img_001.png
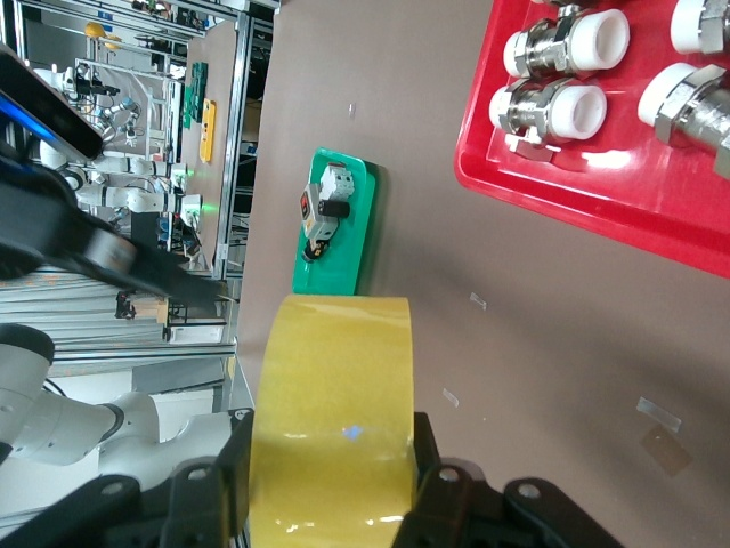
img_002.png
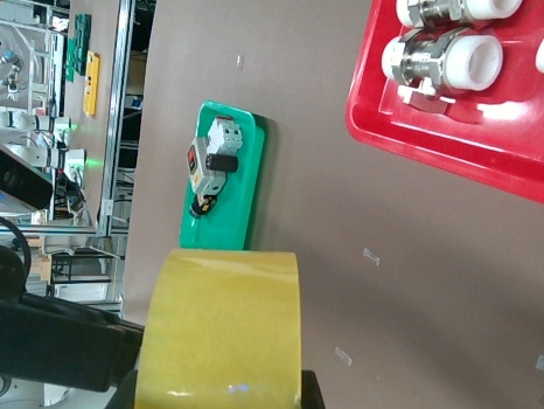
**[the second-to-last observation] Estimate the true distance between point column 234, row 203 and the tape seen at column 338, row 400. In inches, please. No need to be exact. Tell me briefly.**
roughly 84 inches

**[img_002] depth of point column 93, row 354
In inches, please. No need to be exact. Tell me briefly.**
Approximately 10 inches.

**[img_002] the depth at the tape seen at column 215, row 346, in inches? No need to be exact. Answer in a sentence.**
The tape seen at column 215, row 346 sits about 6 inches away.

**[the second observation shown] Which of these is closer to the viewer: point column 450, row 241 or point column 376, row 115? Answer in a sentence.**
Point column 450, row 241 is in front.

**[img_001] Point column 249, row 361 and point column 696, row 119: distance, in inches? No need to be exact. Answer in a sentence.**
The distance is about 54 inches.

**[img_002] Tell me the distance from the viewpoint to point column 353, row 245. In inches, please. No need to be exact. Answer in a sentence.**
It's 21 inches away.

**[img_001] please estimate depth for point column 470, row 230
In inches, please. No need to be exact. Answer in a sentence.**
The camera is 20 inches from point column 470, row 230.

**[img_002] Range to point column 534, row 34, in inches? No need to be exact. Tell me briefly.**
14 inches, roughly.

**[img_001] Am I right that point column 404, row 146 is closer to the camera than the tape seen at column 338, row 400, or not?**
no

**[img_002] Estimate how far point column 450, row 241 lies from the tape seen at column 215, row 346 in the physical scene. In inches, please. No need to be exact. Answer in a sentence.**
They're about 13 inches apart.

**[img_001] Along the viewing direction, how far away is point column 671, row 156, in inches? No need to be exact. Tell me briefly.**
13 inches.

